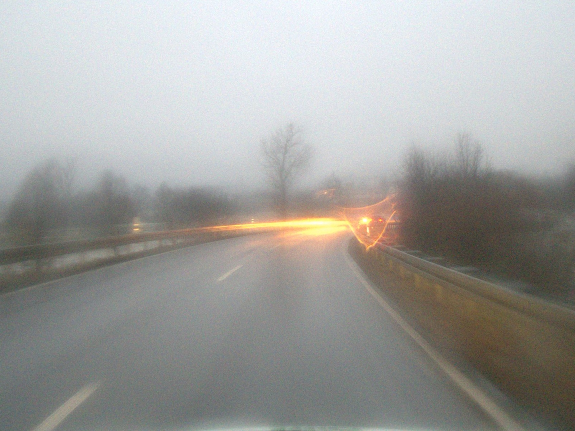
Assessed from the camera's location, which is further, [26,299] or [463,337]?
[26,299]

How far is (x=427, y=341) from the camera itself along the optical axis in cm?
718

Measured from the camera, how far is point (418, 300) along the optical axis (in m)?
11.0

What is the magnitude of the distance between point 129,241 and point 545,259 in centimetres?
1590

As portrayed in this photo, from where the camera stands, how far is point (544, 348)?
7.16m

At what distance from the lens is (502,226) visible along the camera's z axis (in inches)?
890

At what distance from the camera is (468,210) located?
2627cm

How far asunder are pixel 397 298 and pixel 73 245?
823cm

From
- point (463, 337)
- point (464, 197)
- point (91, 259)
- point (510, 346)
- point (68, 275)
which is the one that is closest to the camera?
point (510, 346)

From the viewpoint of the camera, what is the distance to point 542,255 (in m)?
22.0

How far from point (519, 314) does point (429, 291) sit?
6.36 meters

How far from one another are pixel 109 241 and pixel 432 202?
14.1 metres

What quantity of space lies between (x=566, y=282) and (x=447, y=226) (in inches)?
187

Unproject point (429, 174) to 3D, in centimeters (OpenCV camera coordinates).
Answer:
(745, -206, 3046)

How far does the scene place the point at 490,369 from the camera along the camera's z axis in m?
6.20

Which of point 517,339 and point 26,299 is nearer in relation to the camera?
point 517,339

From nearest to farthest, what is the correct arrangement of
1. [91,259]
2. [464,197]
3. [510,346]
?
[510,346]
[91,259]
[464,197]

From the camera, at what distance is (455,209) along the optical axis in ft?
76.3

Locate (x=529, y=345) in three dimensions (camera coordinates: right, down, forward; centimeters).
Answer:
(298, 153, 716)

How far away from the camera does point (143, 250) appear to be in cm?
2216

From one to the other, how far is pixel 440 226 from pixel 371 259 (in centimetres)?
497

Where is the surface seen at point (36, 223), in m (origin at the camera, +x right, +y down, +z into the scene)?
(-14.77, 0.46, 34.11)

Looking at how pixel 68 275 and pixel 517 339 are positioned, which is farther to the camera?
pixel 68 275
